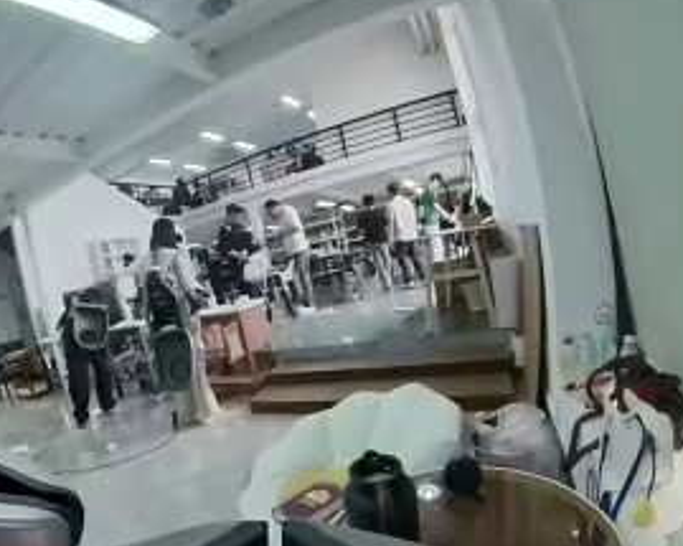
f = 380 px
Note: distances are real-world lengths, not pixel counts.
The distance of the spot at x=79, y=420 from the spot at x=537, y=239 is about 3.7 metres.
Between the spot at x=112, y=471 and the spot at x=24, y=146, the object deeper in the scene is the spot at x=24, y=146.
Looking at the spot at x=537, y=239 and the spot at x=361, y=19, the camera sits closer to the spot at x=537, y=239.
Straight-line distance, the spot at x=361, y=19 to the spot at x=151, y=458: 3.4 metres.
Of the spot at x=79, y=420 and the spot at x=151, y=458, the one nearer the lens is the spot at x=151, y=458.
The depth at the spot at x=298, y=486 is 1.3 metres.
